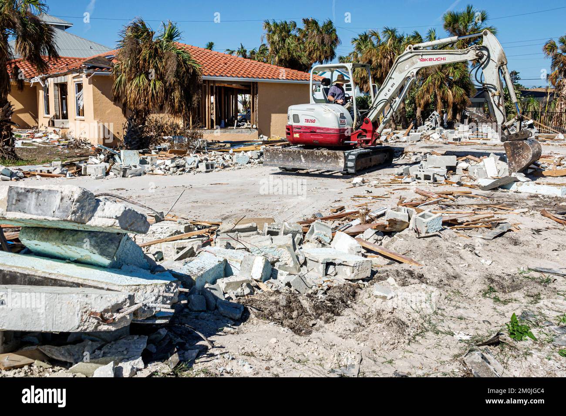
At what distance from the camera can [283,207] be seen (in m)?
10.2

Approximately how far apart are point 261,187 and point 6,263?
8770mm

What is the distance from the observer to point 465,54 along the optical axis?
13703mm

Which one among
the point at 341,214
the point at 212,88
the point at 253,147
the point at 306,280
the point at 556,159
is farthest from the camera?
the point at 212,88

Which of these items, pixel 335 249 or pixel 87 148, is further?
pixel 87 148

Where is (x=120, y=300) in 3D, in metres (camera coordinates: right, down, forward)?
(-1.25, 0.71, 3.69)

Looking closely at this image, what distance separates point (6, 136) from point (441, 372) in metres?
17.2

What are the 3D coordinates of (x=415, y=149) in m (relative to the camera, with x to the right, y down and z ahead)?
(6.14, -2.74, 22.31)

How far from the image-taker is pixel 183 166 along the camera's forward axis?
16.1 meters

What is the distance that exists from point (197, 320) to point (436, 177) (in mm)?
9779

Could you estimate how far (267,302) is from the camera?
5.53 metres

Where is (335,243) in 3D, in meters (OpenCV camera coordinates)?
(0.79, 0.53, 7.20)

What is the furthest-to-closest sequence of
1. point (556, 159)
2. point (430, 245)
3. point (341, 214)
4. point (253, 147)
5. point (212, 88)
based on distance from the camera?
point (212, 88) > point (253, 147) > point (556, 159) > point (341, 214) > point (430, 245)

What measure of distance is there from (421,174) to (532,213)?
4.19 meters

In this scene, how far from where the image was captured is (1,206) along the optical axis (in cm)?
384

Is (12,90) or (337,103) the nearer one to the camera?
(337,103)

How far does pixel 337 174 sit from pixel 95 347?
38.4ft

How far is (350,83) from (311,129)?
1.87m

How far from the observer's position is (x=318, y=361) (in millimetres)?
4355

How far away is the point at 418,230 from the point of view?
7.76 metres

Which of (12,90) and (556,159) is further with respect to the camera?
(12,90)

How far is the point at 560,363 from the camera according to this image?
438 cm

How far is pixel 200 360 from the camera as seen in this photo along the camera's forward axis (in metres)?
4.16
